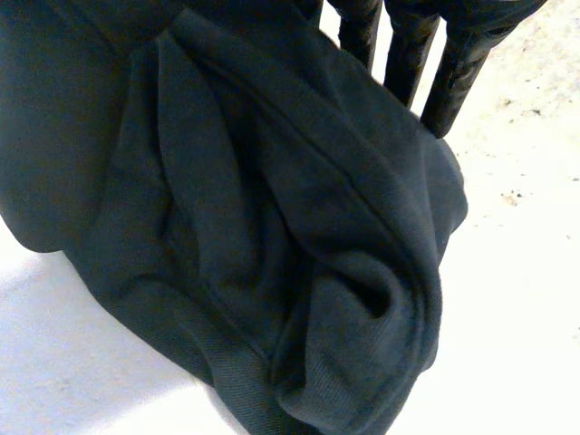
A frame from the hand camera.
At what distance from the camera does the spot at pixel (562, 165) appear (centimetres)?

48.1

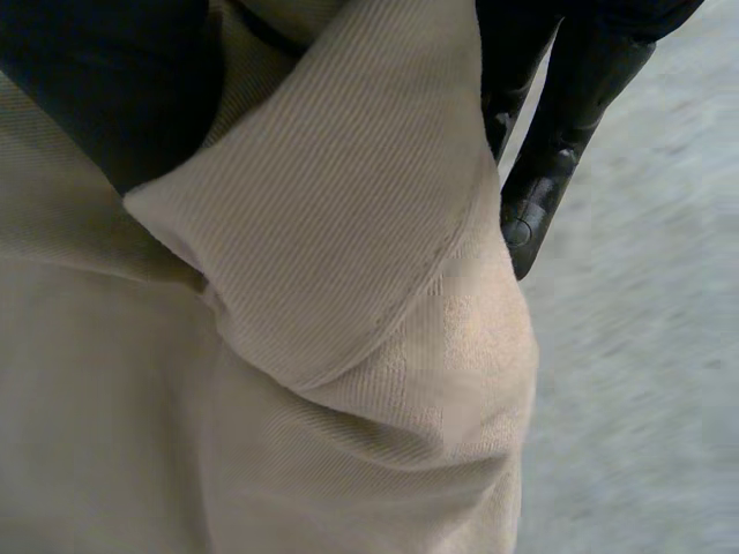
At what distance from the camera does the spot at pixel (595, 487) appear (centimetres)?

45.2

